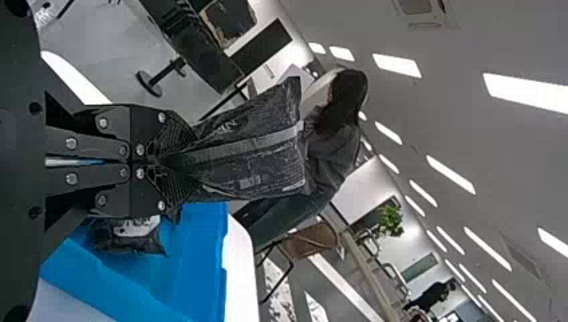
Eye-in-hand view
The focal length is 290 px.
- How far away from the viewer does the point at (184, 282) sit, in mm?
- It's about 419 millimeters away.
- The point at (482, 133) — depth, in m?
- The depth is 3.525 meters.
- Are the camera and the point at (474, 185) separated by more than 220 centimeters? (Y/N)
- Y.
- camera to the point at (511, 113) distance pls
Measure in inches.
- 112.5 inches.
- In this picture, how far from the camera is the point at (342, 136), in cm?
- Depth: 149.9 centimeters.
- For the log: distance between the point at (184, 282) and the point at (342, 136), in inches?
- Best guess: 47.2 inches.
